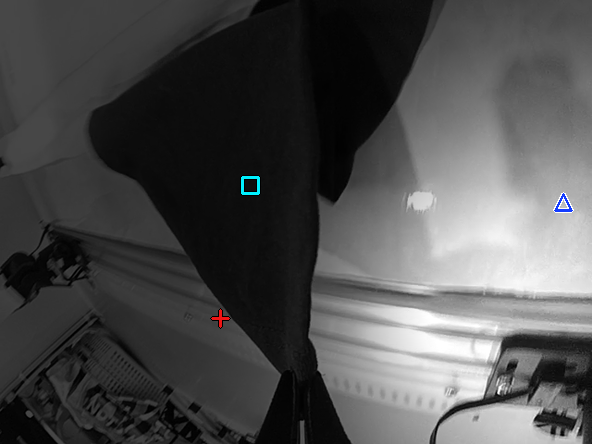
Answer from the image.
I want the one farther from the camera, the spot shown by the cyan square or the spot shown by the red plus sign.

The spot shown by the red plus sign.

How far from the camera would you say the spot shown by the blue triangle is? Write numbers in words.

Ten centimetres.

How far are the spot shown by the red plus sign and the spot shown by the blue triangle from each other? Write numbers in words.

Thirty centimetres.

